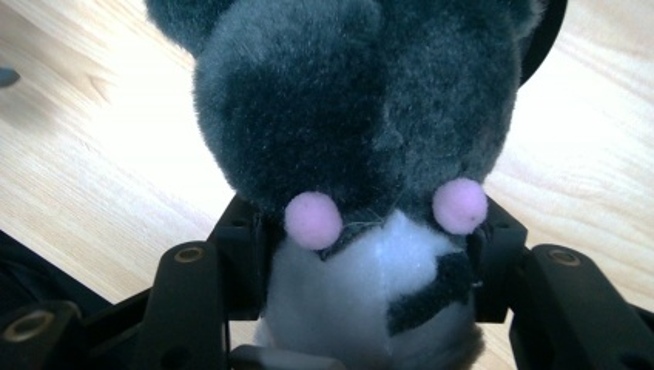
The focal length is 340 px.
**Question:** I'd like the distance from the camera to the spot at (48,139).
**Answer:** ~251 mm.

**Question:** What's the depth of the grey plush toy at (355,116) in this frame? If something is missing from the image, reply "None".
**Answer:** ~64 mm.

